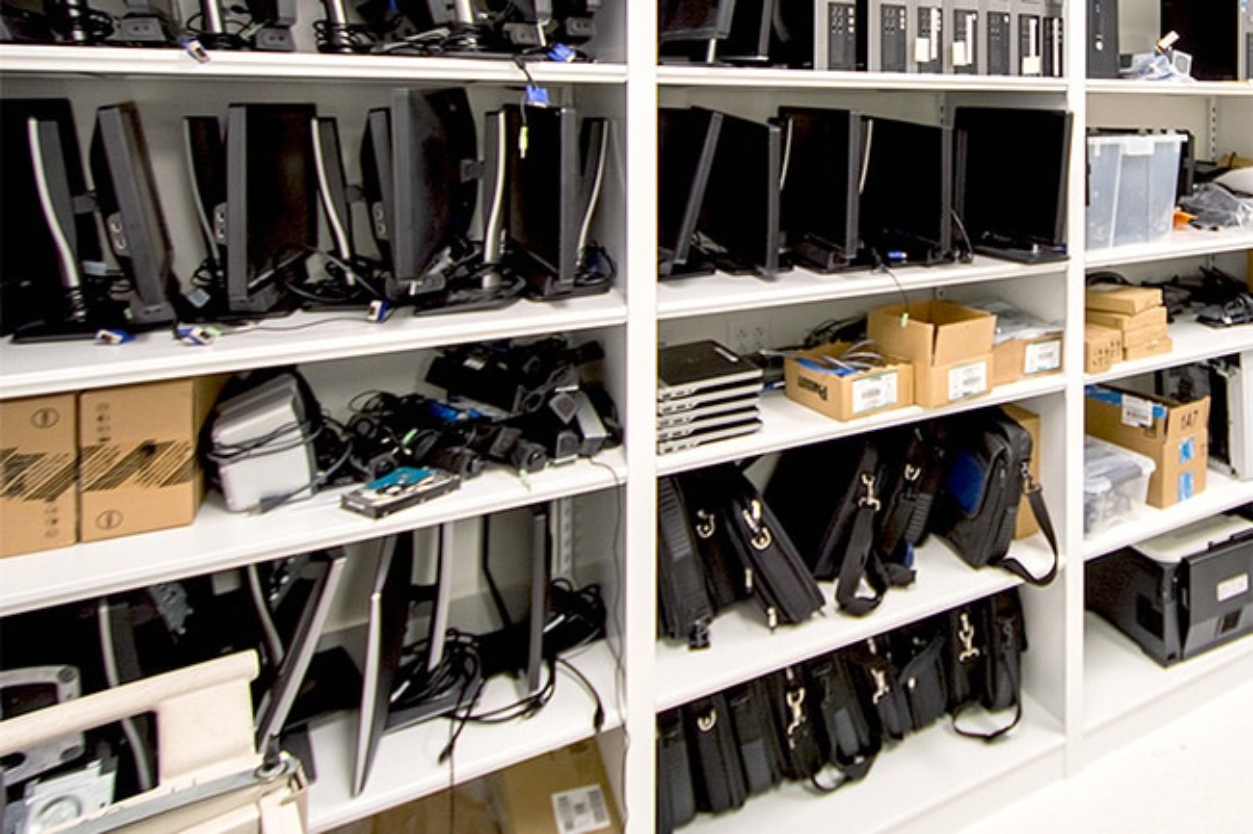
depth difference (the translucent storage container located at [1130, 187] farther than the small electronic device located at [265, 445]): 73 centimeters.
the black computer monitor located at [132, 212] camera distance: 188 centimeters.
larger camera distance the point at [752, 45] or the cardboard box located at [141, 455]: The point at [752, 45].
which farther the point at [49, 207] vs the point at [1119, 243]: The point at [1119, 243].
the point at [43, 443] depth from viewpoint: 186 centimeters.
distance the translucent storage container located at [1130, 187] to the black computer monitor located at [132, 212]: 216 centimeters.
